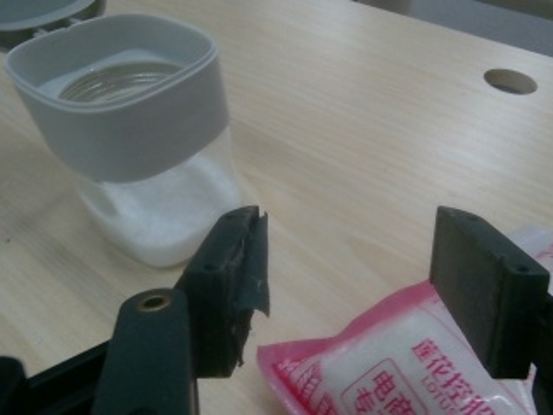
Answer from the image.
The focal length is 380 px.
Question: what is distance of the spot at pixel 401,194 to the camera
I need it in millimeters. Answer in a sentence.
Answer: The camera sees the spot at pixel 401,194 at a depth of 245 millimeters.

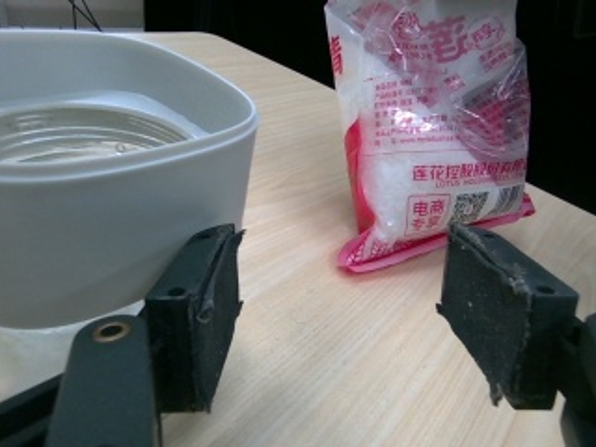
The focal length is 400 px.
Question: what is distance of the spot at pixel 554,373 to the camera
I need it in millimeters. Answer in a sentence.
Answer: The camera sees the spot at pixel 554,373 at a depth of 72 millimeters.

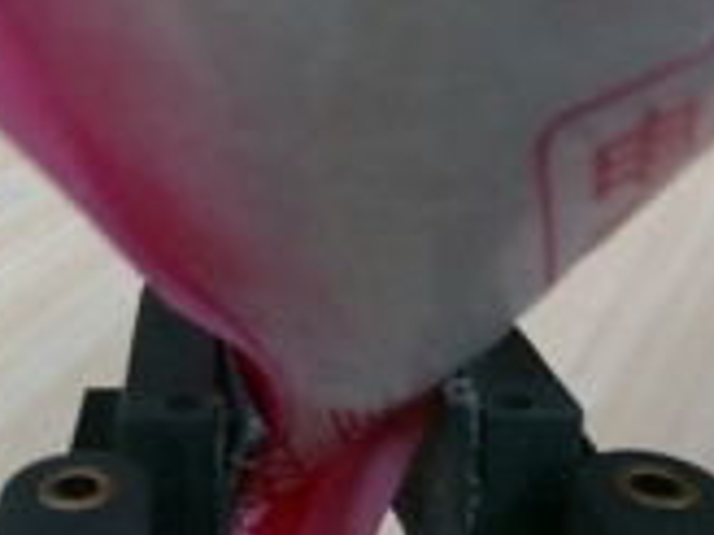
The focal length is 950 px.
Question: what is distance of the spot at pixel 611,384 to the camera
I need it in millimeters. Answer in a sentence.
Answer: The camera sees the spot at pixel 611,384 at a depth of 178 millimeters.

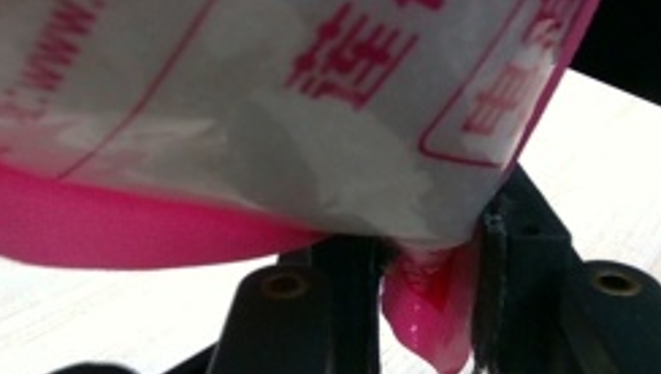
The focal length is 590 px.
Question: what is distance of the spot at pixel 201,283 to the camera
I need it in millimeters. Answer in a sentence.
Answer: The camera sees the spot at pixel 201,283 at a depth of 175 millimeters.

